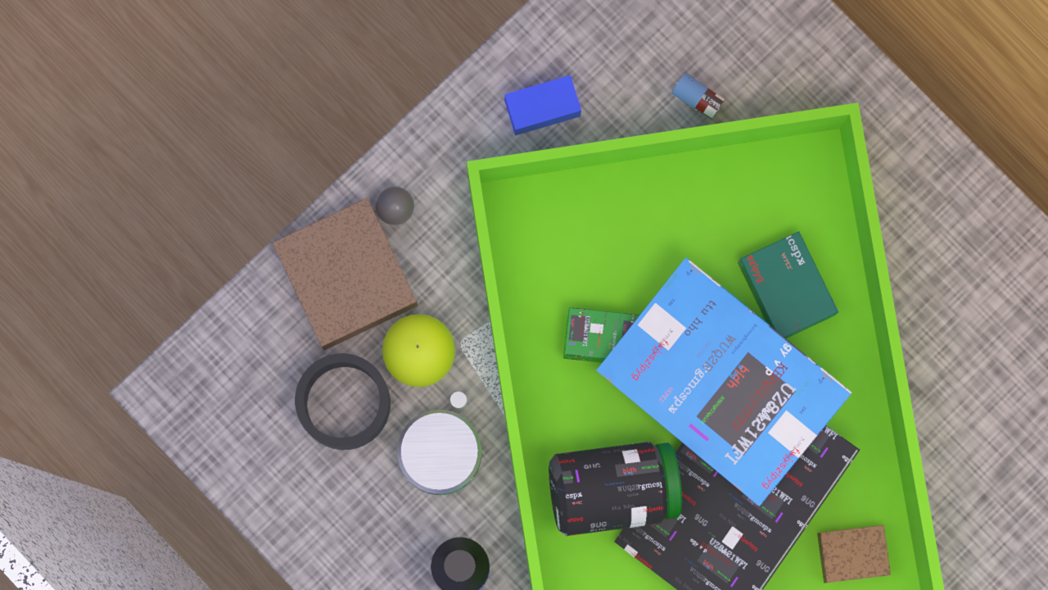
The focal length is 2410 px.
Measure the box located at (788, 286) to the jar located at (615, 487), straight line. Answer in cm. Roughly is fine. Answer in JSON.

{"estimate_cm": 29}

Which of the jar located at (615, 487) or the point at (128, 516) is the shorter distance from the camera? Answer in JSON.

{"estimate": "jar located at (615, 487)"}

How much distance separates the camera from the point at (686, 170) (cm)? Roughly is fine. Answer in JSON.

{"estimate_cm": 249}

what's the real distance the point at (522, 90) to the cap located at (458, 401)
Answer in cm. Roughly is fine. Answer in JSON.

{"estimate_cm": 33}

